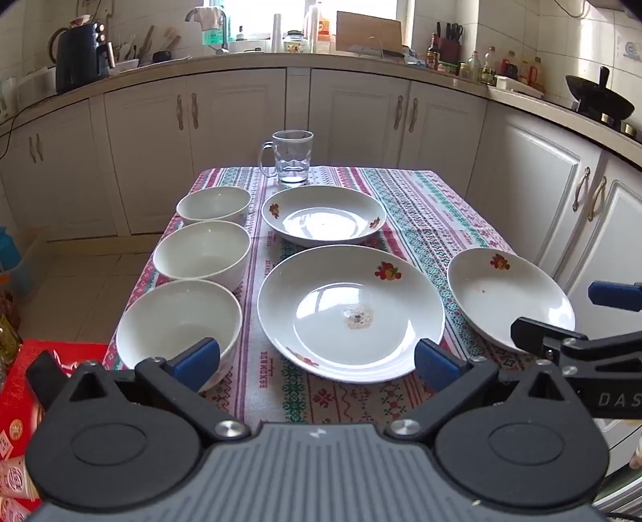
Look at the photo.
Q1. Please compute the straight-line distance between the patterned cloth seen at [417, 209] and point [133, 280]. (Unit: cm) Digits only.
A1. 118.5

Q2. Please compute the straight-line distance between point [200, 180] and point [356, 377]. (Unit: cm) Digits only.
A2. 53.8

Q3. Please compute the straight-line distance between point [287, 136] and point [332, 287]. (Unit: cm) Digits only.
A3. 37.4

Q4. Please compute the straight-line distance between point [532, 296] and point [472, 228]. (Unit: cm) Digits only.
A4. 18.5

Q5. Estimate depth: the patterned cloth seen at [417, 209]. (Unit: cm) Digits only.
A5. 51.5

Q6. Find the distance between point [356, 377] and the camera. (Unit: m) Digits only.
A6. 0.222

